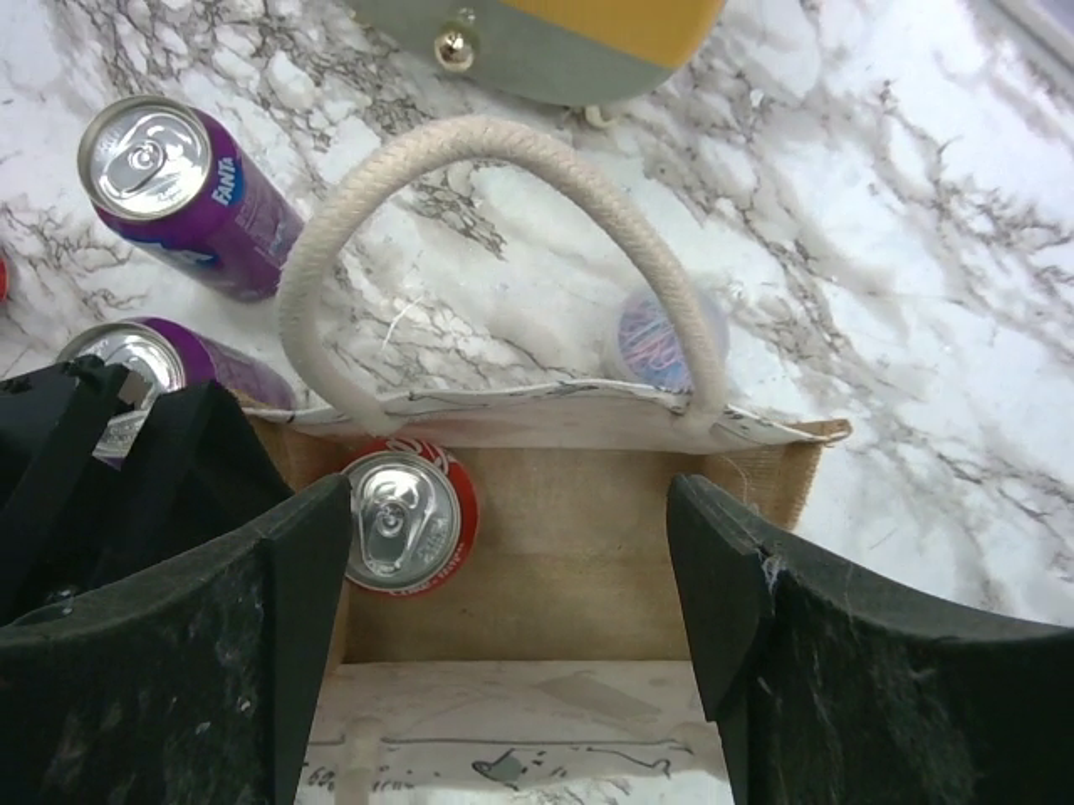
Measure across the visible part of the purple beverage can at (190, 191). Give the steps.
Actual size ≈ 6.2 cm
Endpoints: (155, 255), (225, 129)
Apparent size = √((225 − 155)² + (255 − 129)²) = 144 px
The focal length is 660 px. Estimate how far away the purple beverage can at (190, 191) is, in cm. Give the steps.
Distance = focal length × actual size / apparent size = 660 × 6.2 / 144 = 28.4 cm
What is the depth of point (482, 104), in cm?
39.4
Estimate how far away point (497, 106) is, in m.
0.39
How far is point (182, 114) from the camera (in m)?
0.27
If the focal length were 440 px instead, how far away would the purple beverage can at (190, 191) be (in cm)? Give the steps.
Distance = focal length × actual size / apparent size = 440 × 6.2 / 144 = 18.9 cm
